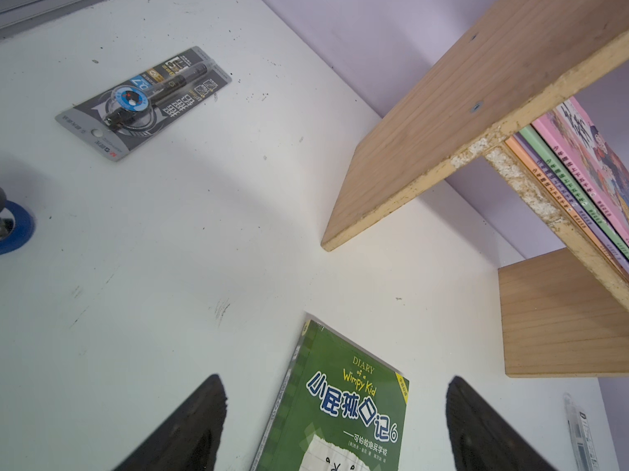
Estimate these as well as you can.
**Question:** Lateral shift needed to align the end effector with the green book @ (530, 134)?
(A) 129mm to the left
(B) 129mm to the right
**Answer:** (B) 129mm to the right

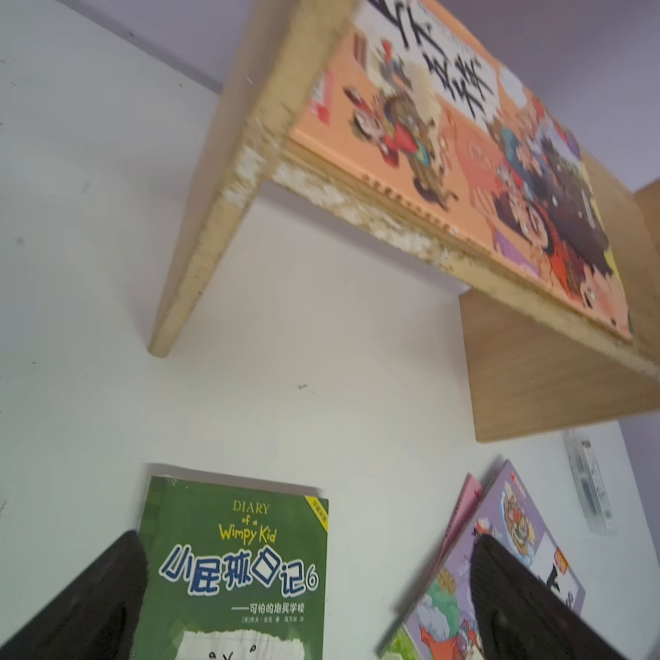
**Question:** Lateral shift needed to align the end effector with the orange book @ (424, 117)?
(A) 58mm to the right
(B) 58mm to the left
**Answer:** (A) 58mm to the right

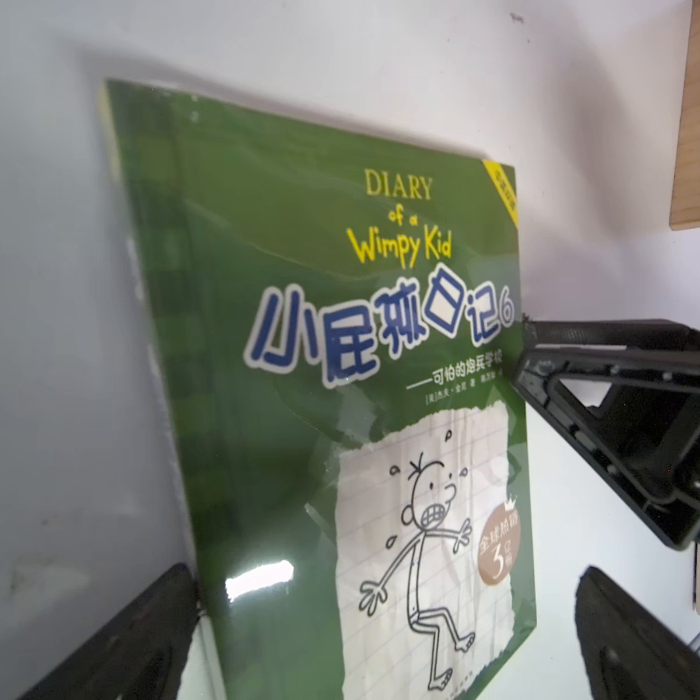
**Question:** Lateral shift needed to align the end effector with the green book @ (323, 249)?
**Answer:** 18mm to the left

